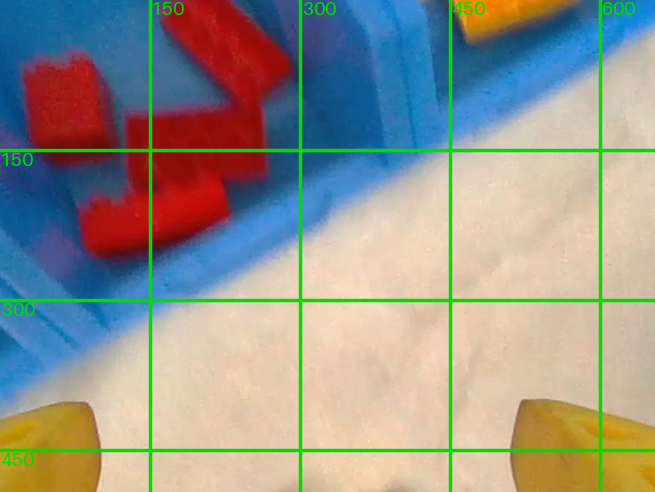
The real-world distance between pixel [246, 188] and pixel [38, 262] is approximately 4.7 inches.
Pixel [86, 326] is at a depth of 8.5 inches.
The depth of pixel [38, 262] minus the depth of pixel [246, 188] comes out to -4.0 inches.
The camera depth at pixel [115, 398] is 10.9 inches.
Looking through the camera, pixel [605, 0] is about 11.8 inches away.
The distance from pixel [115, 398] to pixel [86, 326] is 3.0 inches.
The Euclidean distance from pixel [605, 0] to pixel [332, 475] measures 10.6 inches.
